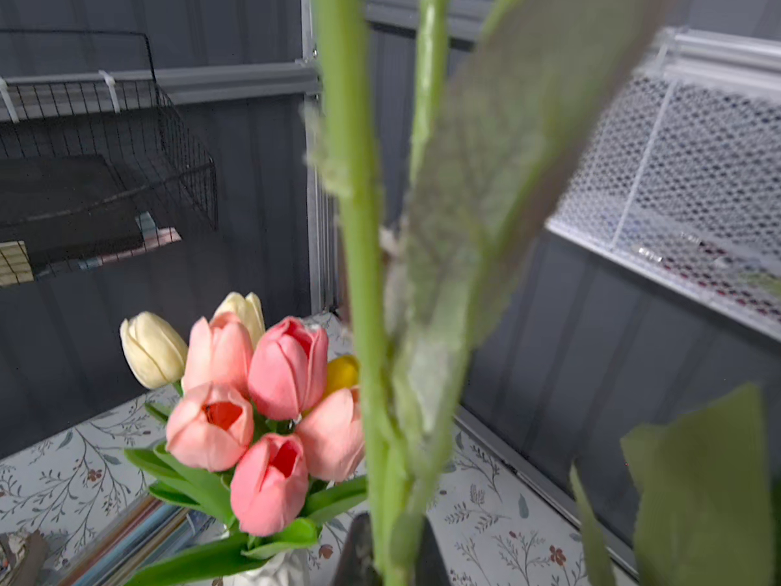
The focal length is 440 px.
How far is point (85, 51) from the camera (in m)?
0.446
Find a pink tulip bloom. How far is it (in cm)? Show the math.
Pixel: (270, 476)
Edge pixels: (230, 485), (308, 485)
Apparent size = 308 − 230 = 78 px
Real size ≈ 3.2 cm
Distance = focal length × real size ÷ apparent size = 440 × 3.2 ÷ 78 = 18.1 cm
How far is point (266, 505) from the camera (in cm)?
17.4
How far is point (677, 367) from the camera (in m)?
0.400
